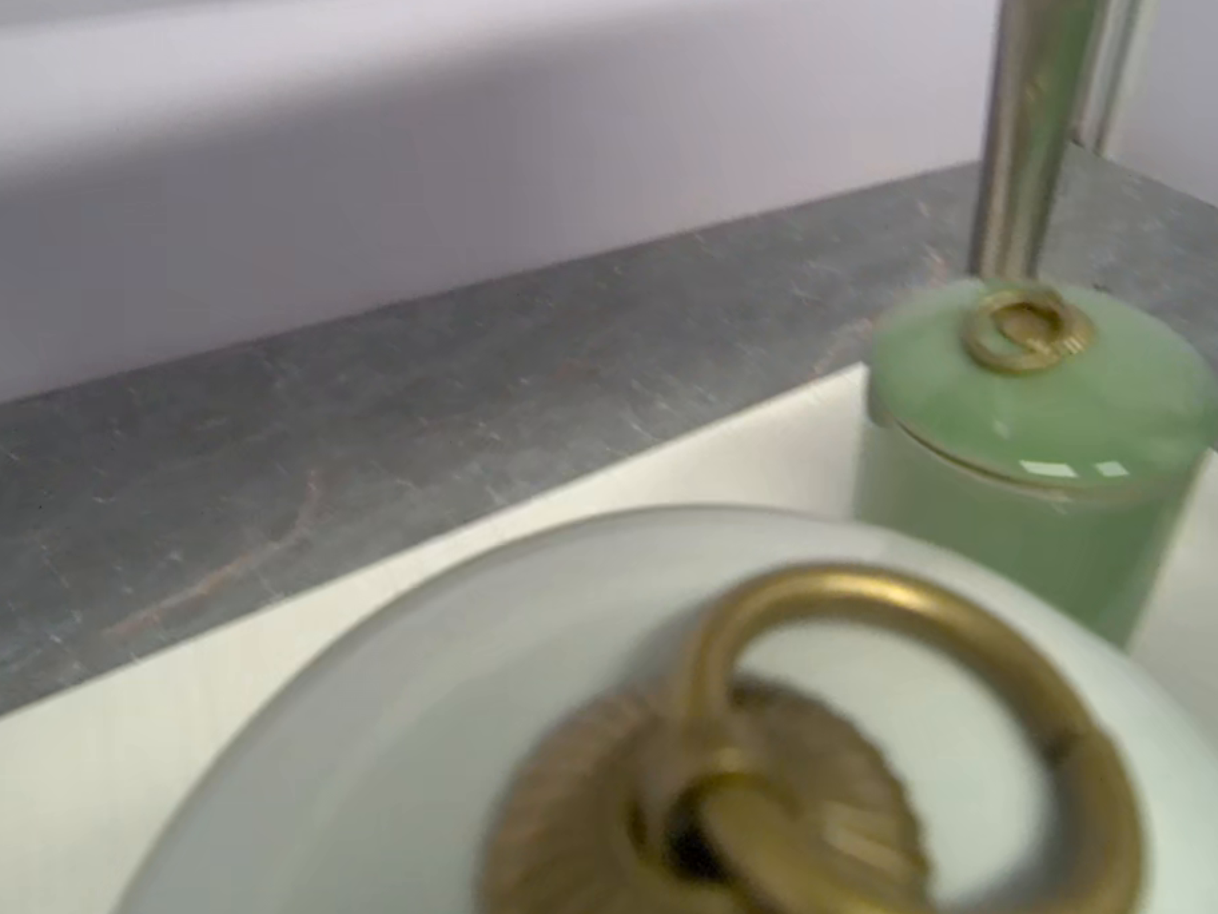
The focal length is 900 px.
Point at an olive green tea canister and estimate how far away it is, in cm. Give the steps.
Position in the image: (1041, 401)
Opposite edges: (869, 361), (1184, 502)
Span in pixels = √((1184 − 869)² + (502 − 361)²) = 345 px
True span ≈ 7.2 cm
Depth = focal length × true span / span in pixels = 900 × 7.2 / 345 = 18.8 cm
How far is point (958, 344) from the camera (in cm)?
20.4
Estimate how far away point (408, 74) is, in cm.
51.5
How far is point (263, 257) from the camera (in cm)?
52.3
